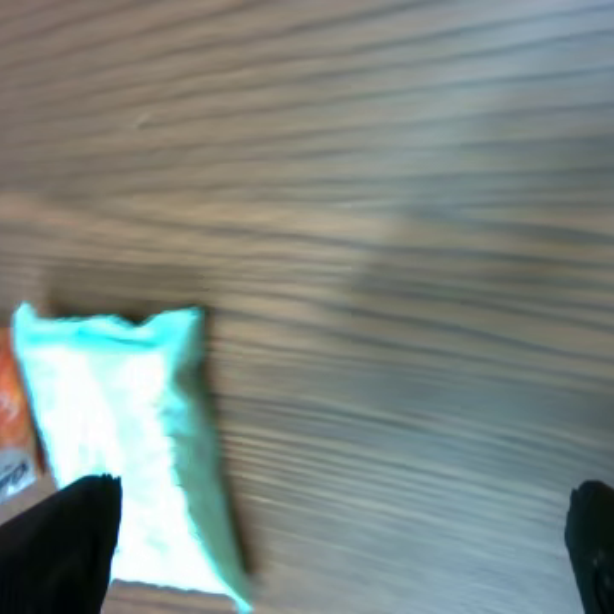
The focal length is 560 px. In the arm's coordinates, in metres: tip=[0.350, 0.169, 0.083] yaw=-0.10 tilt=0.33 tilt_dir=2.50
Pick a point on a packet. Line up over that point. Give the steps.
Packet: at (115, 382)
Spot straight below the gripper: (428, 344)
Gap right in the picture ≈ -0.102 m
Gap up in the picture ≈ -0.016 m
Picture right, in the arm's axes = (cos(yaw), sin(yaw)) = (cos(-0.10), sin(-0.10)) = (0.995, -0.100)
Picture up, in the arm's axes = (-sin(yaw), cos(yaw)) = (0.100, 0.995)
Move = gap right · picture right + gap up · picture up = -0.102 · (0.995, -0.100) + (-0.016) · (0.100, 0.995) = (-0.103, -0.006) m
Goal = tip + move = (0.350, 0.169) + (-0.103, -0.006) = (0.247, 0.163) m
Length of the move = √((-0.103)² + (-0.006)²) = 0.103 m
Lined up to begin with (within 0.02 m)? 0.103 ≥ 0.02, so no
